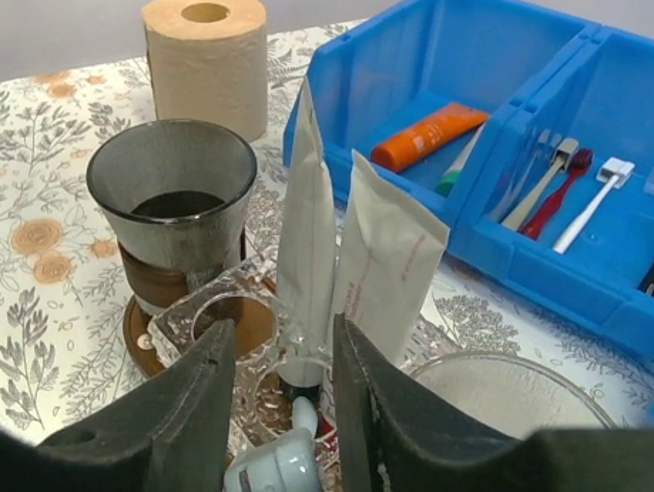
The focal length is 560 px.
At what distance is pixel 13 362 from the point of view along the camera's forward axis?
1.110ft

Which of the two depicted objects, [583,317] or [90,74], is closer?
[583,317]

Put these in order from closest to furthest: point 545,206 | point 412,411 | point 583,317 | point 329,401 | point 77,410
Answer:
point 412,411 → point 329,401 → point 77,410 → point 583,317 → point 545,206

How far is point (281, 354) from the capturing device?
236mm

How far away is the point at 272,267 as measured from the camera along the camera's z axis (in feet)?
0.878

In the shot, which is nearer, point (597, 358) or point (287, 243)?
point (287, 243)

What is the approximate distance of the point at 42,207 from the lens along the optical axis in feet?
1.445

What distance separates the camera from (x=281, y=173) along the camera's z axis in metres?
0.494

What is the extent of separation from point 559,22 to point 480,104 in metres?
0.105

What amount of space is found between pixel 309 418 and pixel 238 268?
8.1 cm

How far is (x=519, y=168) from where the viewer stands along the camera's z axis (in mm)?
417

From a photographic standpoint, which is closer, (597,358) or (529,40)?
(597,358)

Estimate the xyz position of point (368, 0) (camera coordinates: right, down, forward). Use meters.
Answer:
(0.057, -0.341, 0.792)

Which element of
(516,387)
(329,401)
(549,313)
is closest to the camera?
(516,387)

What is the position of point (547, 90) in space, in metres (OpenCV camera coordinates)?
(0.153, -0.108, 0.400)

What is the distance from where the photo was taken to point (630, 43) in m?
0.470

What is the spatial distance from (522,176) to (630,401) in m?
0.178

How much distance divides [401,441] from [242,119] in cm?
46.1

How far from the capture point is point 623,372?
0.372 meters

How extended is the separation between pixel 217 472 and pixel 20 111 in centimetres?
54.3

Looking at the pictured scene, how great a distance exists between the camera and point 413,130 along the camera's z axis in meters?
0.499

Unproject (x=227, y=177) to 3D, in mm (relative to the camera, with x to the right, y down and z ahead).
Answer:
(-55, -38, 308)

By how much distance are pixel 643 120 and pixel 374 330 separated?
0.401 metres
